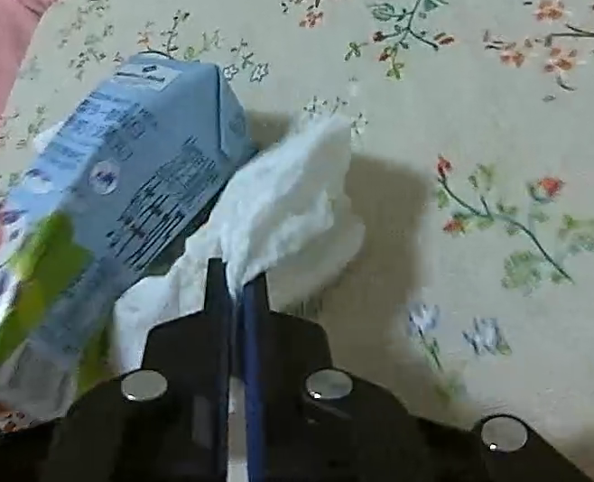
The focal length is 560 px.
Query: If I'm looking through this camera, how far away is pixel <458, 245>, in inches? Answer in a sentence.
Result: The camera is separated from pixel <458, 245> by 5.9 in.
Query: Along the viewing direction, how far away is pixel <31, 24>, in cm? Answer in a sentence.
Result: The z-distance from the camera to pixel <31, 24> is 41.6 cm.
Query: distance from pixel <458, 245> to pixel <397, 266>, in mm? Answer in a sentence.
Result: Measured in 3D, the distance from pixel <458, 245> to pixel <397, 266> is 19 mm.
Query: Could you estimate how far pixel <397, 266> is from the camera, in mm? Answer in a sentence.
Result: Pixel <397, 266> lies at roughly 159 mm from the camera.
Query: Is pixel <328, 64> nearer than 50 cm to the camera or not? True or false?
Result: True.
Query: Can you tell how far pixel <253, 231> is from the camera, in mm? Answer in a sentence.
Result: From where the picture was taken, pixel <253, 231> is about 132 mm away.
